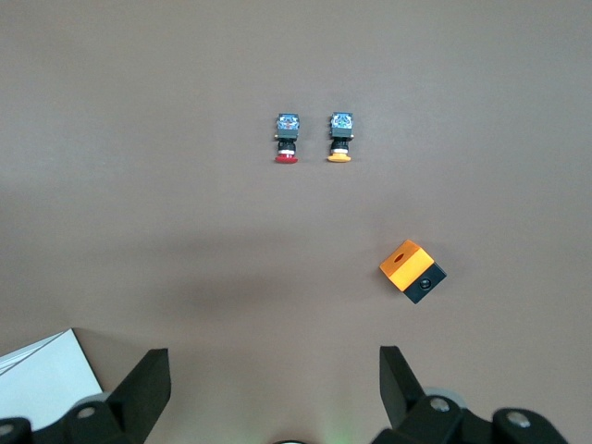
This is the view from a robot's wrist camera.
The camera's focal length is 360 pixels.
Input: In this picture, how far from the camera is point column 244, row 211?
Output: The range from the camera to point column 244, row 211 is 63.5 cm.
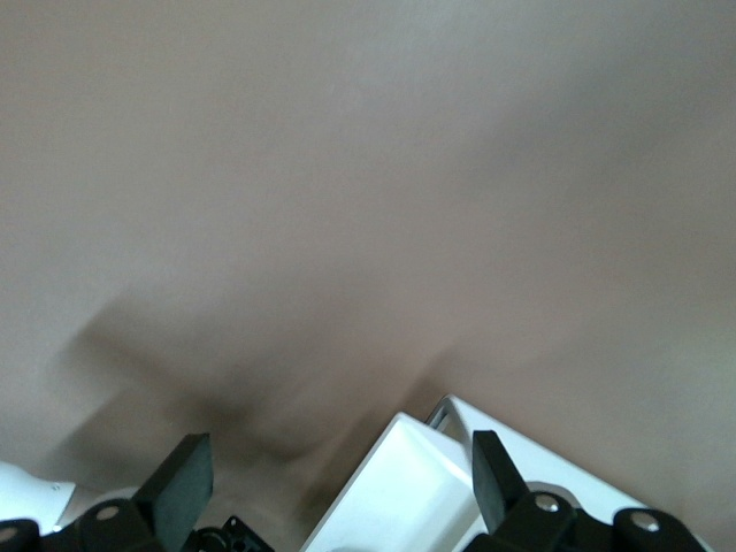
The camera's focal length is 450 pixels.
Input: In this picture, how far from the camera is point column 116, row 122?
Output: The range from the camera to point column 116, row 122 is 37.2 cm.
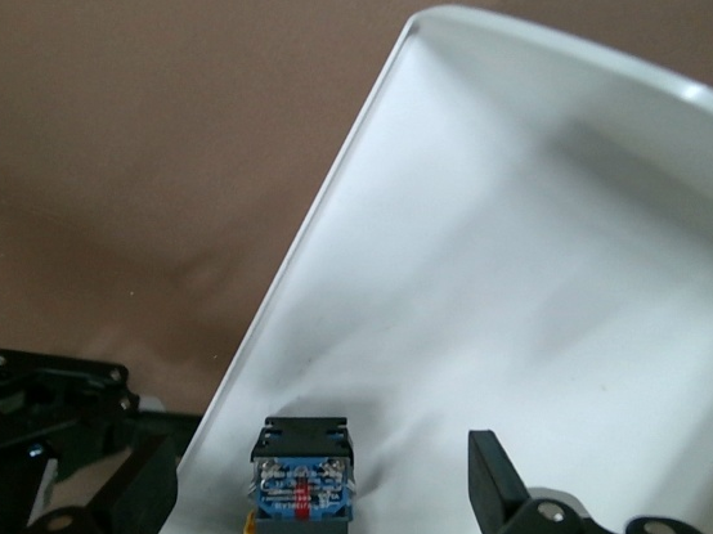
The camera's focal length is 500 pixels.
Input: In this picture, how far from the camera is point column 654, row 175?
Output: The range from the camera to point column 654, row 175 is 21.1 cm.
